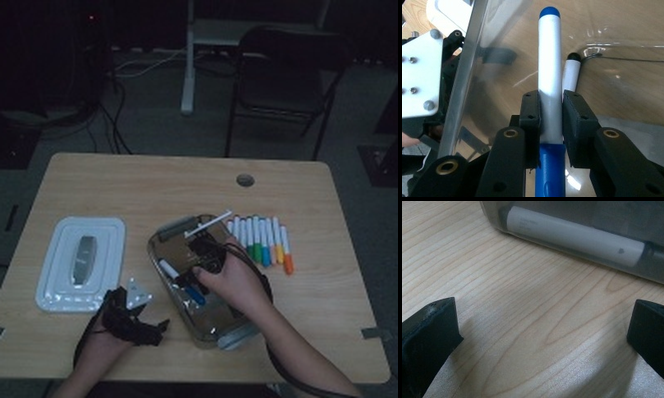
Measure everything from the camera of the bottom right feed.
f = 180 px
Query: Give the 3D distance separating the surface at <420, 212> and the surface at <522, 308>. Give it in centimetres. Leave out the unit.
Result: 11.4
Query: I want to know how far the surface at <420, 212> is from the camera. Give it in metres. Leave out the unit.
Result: 0.135
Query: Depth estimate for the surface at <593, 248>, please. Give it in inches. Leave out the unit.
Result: 4.2
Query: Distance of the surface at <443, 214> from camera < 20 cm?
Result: Yes
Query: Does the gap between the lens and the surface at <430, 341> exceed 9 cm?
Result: No
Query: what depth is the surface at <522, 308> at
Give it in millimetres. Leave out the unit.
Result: 104
